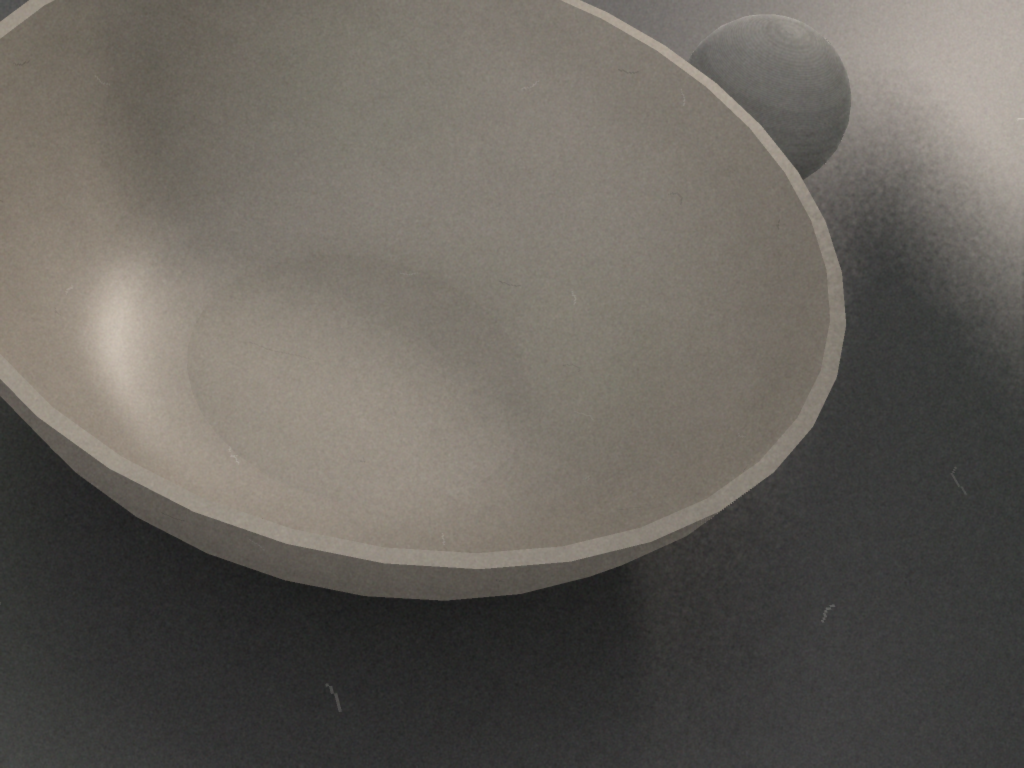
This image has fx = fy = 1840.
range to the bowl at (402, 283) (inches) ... 14.9
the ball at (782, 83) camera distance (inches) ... 15.9
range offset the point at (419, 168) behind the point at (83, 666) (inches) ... 3.5
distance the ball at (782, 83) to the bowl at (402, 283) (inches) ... 3.8
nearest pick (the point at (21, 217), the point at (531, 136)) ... point at (21, 217)
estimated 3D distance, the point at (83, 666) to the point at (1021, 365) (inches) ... 8.6
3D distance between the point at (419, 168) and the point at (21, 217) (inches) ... 3.5
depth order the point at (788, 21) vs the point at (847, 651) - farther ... point at (788, 21)
